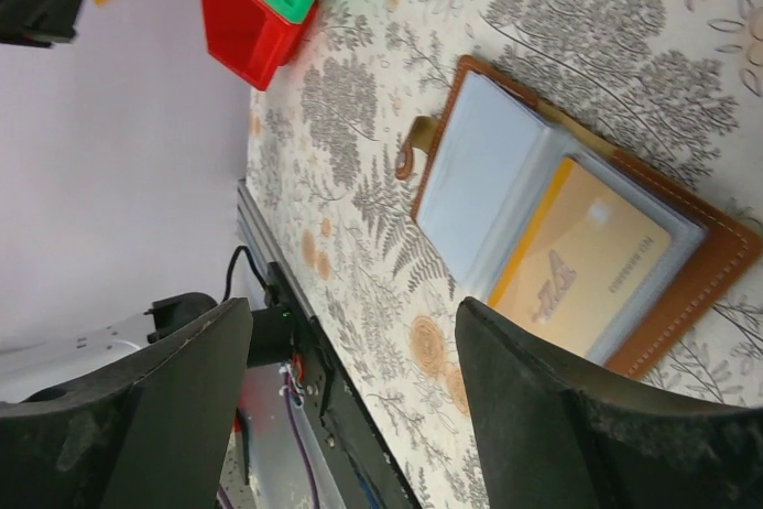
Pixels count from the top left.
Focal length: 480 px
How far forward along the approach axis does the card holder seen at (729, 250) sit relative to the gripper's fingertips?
About 0.011 m.
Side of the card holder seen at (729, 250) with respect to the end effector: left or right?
Right for the card holder seen at (729, 250).
